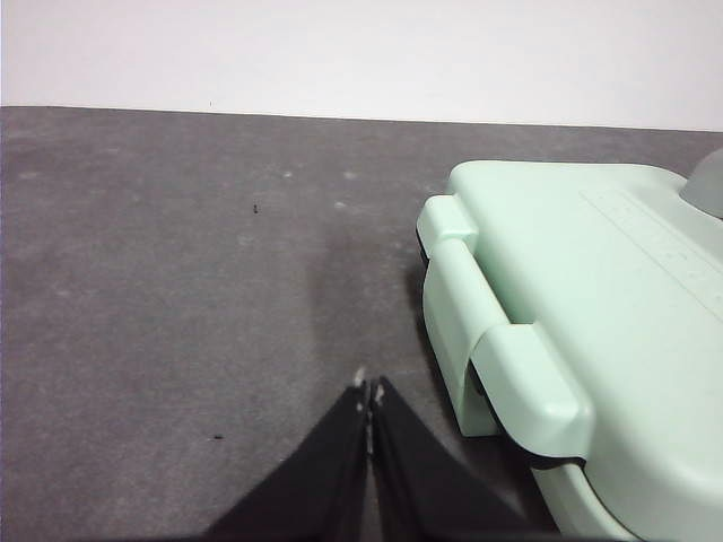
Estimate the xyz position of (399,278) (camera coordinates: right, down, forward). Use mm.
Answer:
(22, 5, 376)

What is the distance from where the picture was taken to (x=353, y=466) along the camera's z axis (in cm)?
9.4

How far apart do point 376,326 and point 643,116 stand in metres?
0.644

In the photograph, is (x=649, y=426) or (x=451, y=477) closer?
(x=451, y=477)

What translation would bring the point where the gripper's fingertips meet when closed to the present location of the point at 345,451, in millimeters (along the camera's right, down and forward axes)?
(-5, 1, -37)

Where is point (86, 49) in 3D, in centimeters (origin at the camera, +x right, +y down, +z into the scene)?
(-33.2, -26.1, 60.4)

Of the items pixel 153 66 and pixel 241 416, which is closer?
pixel 241 416

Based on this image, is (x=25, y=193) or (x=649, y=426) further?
(x=25, y=193)

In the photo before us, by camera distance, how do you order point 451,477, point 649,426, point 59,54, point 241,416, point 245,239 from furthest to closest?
point 59,54 → point 245,239 → point 241,416 → point 649,426 → point 451,477

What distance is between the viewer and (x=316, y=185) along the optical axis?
503 millimetres

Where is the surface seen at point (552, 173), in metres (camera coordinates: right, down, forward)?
(0.119, -0.064, 0.334)

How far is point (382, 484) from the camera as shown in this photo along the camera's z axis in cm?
10.7

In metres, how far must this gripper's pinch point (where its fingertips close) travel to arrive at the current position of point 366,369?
0.174

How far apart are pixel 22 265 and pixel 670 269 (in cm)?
39.5

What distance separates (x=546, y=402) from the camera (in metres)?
0.178

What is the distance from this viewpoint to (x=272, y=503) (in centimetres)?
7.3

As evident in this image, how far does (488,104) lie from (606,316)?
57.2cm

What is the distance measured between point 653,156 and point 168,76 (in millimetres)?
615

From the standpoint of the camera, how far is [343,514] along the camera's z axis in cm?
8.7

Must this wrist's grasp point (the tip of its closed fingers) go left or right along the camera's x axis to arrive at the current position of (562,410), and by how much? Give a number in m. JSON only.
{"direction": "right", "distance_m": 0.065}

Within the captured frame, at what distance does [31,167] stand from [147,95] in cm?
20.3

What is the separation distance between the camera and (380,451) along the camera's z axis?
0.106 metres

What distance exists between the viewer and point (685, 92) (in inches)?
29.37

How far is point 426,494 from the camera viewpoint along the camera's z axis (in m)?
0.074

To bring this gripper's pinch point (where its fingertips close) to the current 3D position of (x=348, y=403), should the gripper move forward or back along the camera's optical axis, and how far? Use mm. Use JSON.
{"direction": "back", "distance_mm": 19}

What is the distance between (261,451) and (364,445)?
0.507ft

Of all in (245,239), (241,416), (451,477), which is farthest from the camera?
(245,239)
